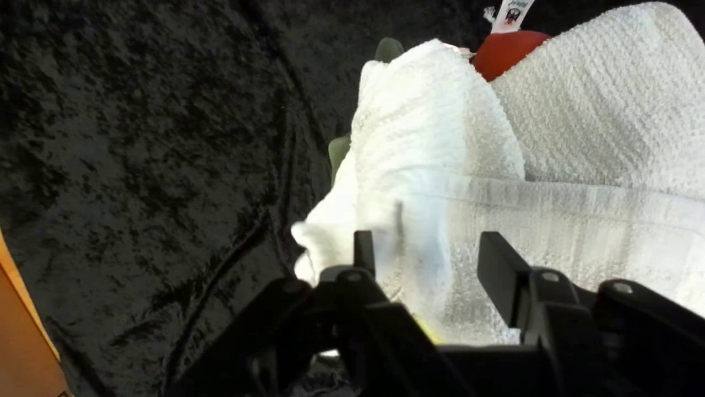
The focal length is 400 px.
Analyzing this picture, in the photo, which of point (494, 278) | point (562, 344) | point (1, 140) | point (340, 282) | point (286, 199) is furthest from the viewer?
point (1, 140)

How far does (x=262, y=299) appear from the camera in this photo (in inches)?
4.40

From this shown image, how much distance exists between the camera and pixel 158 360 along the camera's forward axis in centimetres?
43.7

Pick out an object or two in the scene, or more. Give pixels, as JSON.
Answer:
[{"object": "white towel", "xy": [429, 127]}]

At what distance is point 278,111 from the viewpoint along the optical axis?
0.331m

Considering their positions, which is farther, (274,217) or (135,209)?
(135,209)

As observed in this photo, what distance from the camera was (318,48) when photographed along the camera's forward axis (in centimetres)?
30.9

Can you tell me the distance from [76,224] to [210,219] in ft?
0.505

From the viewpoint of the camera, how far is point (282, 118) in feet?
1.091

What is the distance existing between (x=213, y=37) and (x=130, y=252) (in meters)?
0.229

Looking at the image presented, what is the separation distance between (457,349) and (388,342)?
2.0cm

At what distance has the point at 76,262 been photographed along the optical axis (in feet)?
1.392

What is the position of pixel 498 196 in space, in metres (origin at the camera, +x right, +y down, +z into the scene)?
(0.067, -0.002, 0.187)

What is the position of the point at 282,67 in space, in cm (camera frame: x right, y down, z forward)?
(-5.7, -10.6, 32.0)

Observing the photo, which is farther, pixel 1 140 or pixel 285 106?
pixel 1 140

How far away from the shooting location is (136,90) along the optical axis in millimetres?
355

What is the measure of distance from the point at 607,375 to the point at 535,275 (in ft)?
0.169

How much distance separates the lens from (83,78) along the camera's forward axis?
0.363 metres
